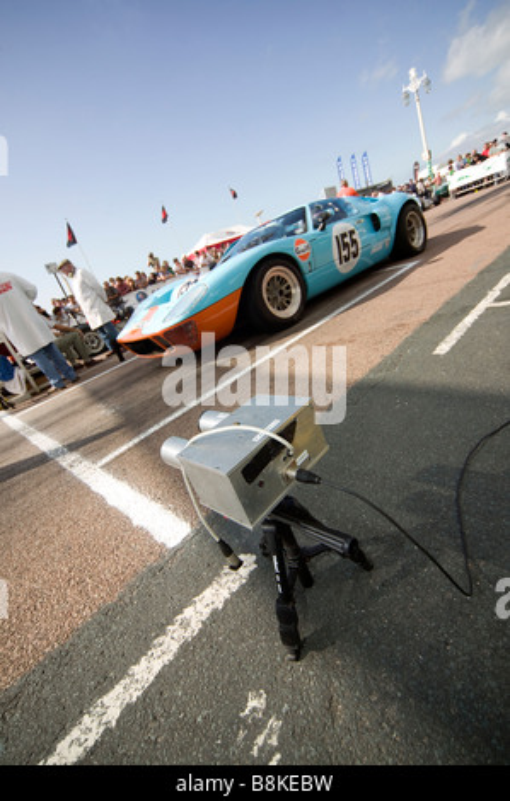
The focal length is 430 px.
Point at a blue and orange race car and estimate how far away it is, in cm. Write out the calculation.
Pixel: (278, 271)
Edges: (121, 343), (418, 207)
Span in pixels = √((418 − 121)² + (343 − 207)²) = 327 px
Real span ≈ 338.1 cm
Depth = focal length × real span / span in pixels = 430 × 338.1 / 327 = 444.6 cm
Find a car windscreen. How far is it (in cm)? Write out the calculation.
Pixel: (272, 232)
Edges: (222, 259), (306, 215)
Span in pixels = √((306 − 222)² + (259 − 215)²) = 95 px
Real span ≈ 107.4 cm
Depth = focal length × real span / span in pixels = 430 × 107.4 / 95 = 486.1 cm
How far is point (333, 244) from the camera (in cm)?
474.2
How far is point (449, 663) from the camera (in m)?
1.310
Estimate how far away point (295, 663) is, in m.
1.433
